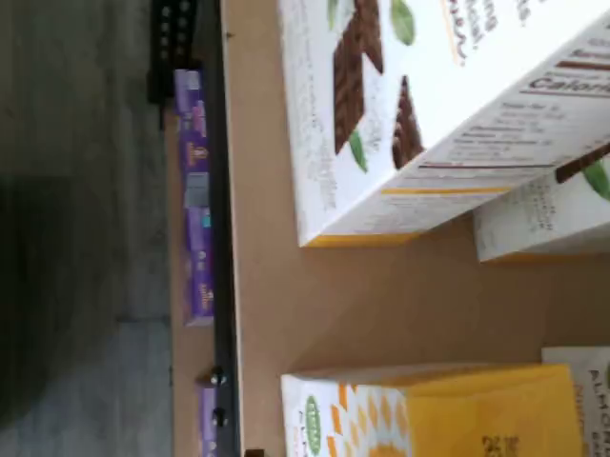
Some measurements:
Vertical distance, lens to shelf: 25.5 centimeters
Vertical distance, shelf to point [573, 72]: 17.3 centimeters
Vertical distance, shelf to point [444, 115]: 14.3 centimeters
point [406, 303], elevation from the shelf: 0.0 centimeters
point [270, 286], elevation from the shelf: 0.0 centimeters
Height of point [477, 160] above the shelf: 12.5 centimeters
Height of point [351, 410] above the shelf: 9.8 centimeters
